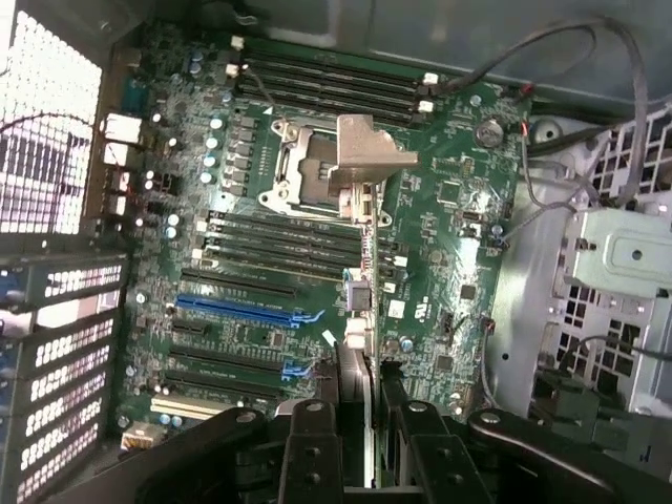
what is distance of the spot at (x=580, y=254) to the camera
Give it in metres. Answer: about 0.239m
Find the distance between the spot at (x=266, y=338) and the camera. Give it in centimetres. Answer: about 31.8cm
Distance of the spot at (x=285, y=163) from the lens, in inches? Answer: about 12.2in
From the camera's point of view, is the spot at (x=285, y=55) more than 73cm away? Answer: no
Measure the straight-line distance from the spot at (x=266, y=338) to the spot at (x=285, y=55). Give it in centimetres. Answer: about 21.5cm
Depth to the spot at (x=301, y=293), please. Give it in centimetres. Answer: about 31.8cm
